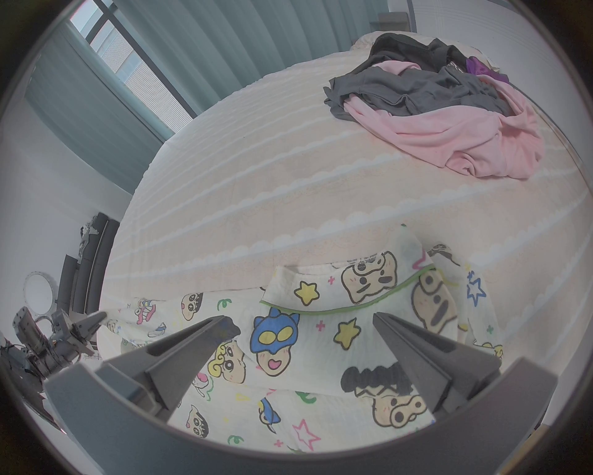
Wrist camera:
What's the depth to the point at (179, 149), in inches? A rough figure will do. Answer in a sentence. The distance from the camera to the point at (179, 149) is 23 inches.
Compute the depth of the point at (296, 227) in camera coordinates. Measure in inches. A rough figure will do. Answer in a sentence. In this image, the depth of the point at (296, 227) is roughly 7 inches.
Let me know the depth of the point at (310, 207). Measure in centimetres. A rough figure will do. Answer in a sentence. The point at (310, 207) sits 19 centimetres from the camera.
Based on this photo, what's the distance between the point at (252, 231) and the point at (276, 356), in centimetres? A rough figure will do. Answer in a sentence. The Euclidean distance from the point at (252, 231) to the point at (276, 356) measures 15 centimetres.
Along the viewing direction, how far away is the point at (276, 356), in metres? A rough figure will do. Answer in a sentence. The distance from the camera to the point at (276, 356) is 0.12 metres.
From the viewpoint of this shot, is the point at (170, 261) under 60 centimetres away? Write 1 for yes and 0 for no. 1
